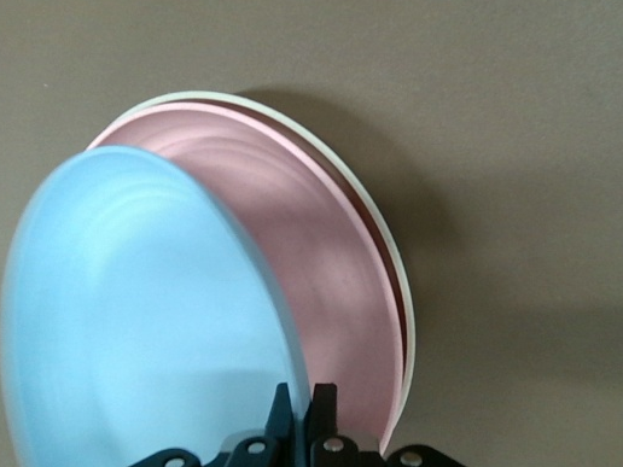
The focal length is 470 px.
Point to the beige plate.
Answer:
(365, 194)

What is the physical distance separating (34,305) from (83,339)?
28 mm

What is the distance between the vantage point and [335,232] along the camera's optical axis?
0.180 m

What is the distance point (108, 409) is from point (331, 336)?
11.6 cm

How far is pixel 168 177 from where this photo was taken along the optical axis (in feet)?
0.586

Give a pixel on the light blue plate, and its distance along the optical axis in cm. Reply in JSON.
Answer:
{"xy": [141, 322], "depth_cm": 20.6}

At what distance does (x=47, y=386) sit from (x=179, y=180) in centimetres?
13.3

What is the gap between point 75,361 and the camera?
22.6 centimetres

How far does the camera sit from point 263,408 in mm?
179

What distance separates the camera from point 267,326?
17.5cm

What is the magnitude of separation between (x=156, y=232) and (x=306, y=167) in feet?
0.217

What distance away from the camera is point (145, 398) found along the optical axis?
210 millimetres

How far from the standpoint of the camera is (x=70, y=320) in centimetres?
22.3

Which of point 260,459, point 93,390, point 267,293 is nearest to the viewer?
point 260,459

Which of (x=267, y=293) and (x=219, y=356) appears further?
(x=219, y=356)

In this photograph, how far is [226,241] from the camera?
178 millimetres

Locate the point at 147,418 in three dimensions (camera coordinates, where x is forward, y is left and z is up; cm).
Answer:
(21.1, 7.3, -8.3)

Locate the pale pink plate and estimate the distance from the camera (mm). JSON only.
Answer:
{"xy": [335, 274], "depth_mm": 185}

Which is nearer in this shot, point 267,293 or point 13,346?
point 267,293

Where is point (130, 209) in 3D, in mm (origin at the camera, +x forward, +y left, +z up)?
(192, 72, 10)
